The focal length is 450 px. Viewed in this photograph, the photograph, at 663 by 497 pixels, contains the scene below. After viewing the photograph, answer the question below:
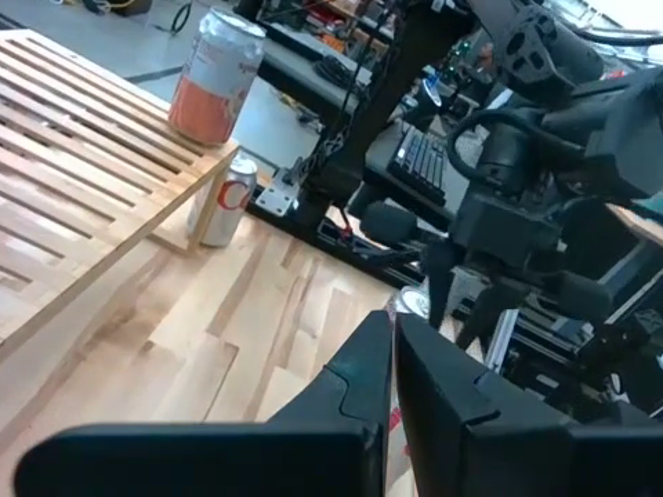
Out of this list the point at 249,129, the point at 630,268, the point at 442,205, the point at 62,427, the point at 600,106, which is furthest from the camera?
the point at 249,129

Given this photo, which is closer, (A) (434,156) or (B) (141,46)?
(A) (434,156)

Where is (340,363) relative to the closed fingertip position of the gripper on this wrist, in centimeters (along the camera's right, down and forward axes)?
(-1.4, -0.1, -3.3)

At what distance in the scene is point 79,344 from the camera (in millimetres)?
420

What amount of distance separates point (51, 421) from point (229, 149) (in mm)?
300

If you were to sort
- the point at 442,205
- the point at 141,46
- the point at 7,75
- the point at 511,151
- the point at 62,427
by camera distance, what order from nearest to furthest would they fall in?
the point at 511,151
the point at 62,427
the point at 7,75
the point at 442,205
the point at 141,46

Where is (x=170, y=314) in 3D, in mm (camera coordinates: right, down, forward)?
(-176, 72, 498)

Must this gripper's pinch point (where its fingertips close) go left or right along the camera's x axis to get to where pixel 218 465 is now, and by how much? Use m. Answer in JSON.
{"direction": "left", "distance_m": 0.024}

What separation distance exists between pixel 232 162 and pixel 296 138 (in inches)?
121.77

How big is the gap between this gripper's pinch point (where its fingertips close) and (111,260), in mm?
248

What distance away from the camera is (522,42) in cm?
34.2

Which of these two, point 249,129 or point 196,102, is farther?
point 249,129

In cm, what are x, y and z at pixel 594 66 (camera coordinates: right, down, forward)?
(20.4, -14.1, 33.6)

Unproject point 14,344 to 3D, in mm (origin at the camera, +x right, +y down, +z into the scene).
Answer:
(-157, 48, 227)

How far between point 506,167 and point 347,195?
1.311 feet

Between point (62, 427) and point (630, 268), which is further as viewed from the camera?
point (630, 268)

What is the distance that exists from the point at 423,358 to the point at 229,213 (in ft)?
1.773

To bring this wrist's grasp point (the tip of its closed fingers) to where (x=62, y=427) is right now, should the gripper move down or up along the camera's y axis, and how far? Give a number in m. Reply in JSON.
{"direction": "down", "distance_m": 0.121}

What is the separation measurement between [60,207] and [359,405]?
305mm

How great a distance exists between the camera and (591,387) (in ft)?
2.608

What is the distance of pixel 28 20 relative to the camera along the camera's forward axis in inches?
117.93

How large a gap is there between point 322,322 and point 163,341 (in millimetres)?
213

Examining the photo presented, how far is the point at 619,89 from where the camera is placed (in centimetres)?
28.4

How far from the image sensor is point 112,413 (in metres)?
0.383

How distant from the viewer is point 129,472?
0.036m

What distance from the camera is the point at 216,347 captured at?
490 millimetres

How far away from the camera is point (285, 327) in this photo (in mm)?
566
